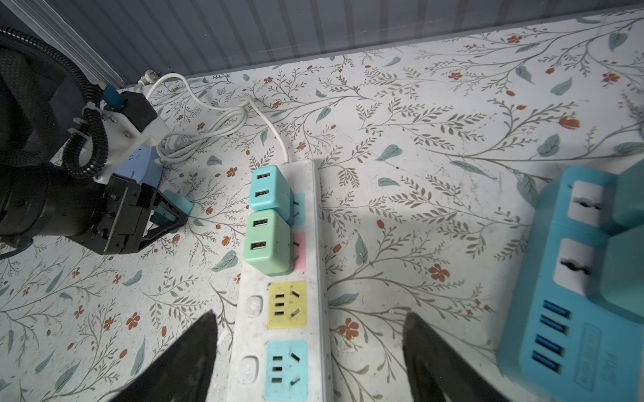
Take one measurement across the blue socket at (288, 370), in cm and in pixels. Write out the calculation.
Physical size ≈ 3.2 cm
Edge pixels: (266, 370), (308, 370)
Size in pixels = 308 − 266 = 42 px
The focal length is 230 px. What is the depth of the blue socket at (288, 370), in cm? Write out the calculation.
Distance from the camera = focal length × physical size / size in pixels = 230 × 3.2 / 42 = 17.5 cm
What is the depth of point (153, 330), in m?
0.245
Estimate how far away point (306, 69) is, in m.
0.401
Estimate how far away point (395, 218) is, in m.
0.230
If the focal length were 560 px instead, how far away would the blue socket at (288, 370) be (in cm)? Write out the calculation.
Distance from the camera = focal length × physical size / size in pixels = 560 × 3.2 / 42 = 42.7 cm
